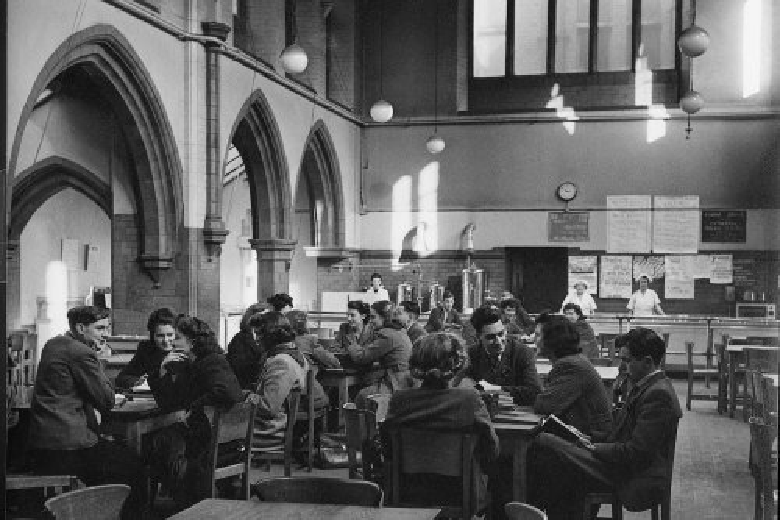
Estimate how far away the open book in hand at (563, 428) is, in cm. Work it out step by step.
Opposite edges: (540, 421), (589, 439)
True size ≈ 27.1 cm
Apparent size = sqrt((589 - 540)^2 + (439 - 421)^2) = 52 px
Focal length ≈ 970 px
Distance from the camera = focal length * true size / apparent size = 970 * 27.1 / 52 = 505.5 cm
